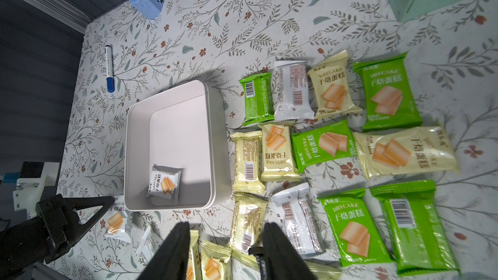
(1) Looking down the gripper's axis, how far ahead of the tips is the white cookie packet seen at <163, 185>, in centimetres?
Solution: roughly 19.8 cm
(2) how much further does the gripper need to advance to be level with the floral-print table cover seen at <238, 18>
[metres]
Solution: roughly 0.346 m
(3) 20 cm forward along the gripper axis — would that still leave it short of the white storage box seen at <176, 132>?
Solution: yes
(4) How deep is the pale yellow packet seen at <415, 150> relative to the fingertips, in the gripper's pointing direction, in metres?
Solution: roughly 0.106 m
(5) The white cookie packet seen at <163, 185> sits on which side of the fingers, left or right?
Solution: left
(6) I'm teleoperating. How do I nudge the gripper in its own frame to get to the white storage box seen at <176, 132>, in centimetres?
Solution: left by 10.6 cm, down by 8.7 cm, forward by 26.6 cm
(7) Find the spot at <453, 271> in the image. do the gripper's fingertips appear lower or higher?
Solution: higher
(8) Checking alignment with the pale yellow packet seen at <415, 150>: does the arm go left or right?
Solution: right
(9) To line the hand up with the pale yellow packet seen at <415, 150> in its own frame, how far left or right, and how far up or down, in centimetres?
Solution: right by 20.1 cm, down by 2.1 cm
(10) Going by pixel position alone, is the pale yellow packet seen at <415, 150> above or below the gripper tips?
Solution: above
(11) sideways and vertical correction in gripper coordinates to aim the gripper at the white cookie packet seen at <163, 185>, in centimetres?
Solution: left by 12.2 cm, down by 15.6 cm
